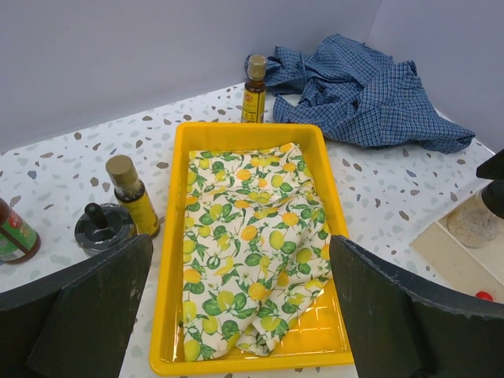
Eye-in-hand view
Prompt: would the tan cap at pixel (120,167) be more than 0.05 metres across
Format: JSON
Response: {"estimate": false}

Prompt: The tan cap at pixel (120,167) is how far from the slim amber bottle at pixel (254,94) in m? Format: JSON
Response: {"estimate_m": 0.269}

